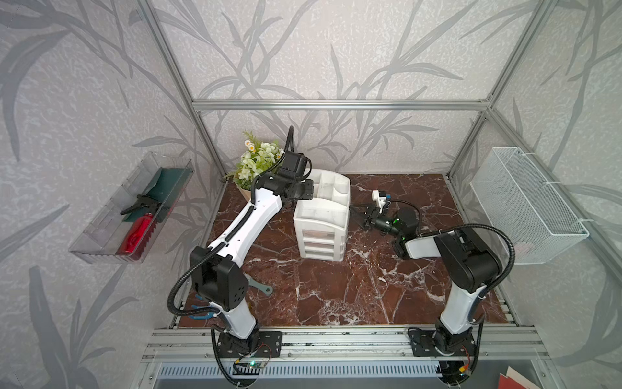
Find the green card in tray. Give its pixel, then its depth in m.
(168, 182), 0.777 m
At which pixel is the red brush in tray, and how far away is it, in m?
(134, 244), 0.566 m
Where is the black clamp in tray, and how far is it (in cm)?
(152, 204), 66.6 cm
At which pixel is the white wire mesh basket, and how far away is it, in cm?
(540, 218), 61.8 cm
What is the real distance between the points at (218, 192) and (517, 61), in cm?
135.3
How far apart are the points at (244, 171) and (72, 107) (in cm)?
43.3
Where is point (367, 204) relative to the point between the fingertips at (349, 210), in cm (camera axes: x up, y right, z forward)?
2.2, 5.7, -5.8
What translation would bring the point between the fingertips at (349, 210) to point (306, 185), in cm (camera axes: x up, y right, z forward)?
8.5, -14.2, -11.1
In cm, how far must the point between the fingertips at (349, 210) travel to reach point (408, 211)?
20.8
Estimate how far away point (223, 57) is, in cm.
84.2
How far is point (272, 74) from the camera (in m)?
0.889
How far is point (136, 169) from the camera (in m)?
0.707
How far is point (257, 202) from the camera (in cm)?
53.5
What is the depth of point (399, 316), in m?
0.809
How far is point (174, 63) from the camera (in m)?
0.830
